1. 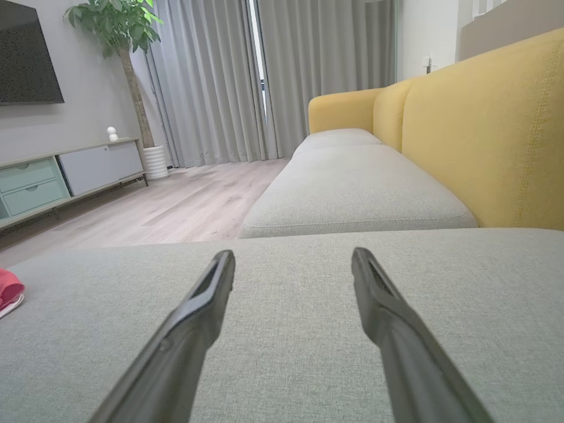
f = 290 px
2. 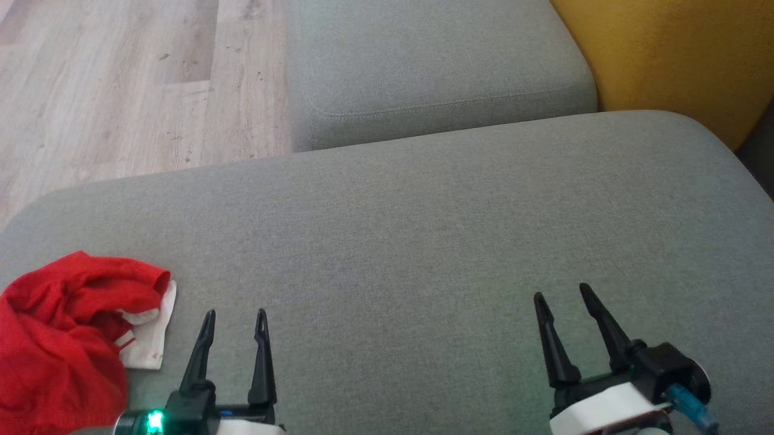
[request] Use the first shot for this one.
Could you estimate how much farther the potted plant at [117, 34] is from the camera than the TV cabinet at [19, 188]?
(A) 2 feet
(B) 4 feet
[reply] (B)
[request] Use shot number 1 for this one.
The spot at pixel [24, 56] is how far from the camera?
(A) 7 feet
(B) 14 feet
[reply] (A)
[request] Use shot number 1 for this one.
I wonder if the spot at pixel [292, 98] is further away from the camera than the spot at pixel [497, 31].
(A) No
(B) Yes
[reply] (B)
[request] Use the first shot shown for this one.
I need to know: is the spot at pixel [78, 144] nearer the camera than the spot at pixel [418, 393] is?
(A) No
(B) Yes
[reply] (A)
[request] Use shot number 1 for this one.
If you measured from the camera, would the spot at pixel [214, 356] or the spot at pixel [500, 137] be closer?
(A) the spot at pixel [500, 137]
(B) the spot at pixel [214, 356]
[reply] (B)
